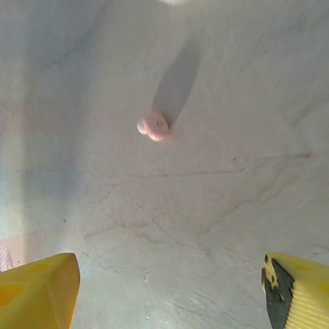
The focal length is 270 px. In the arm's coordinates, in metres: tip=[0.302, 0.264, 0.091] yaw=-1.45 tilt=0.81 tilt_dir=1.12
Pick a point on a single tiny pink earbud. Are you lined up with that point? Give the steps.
Single tiny pink earbud: at (153, 126)
Where the gripper would land if lowered vertically: (261, 221)
Error right in the image ~ -0.070 m
Error up in the image ~ 0.057 m
Image right, in the arm's axes = (cos(yaw), sin(yaw)) = (cos(-1.45), sin(-1.45)) = (0.121, -0.993)
Image up, in the arm's axes = (-sin(yaw), cos(yaw)) = (0.993, 0.121)
Move = error right * image right + error up * image up = -0.070 * (0.121, -0.993) + 0.057 * (0.993, 0.121) = (0.048, 0.076) m
Target = tip + move = (0.302, 0.264) + (0.048, 0.076) = (0.350, 0.340) m
Distance to move = sqrt(0.048**2 + 0.076**2) = 0.090 m
Lined up (within 0.02 m)? 0.090 >= 0.02, so no
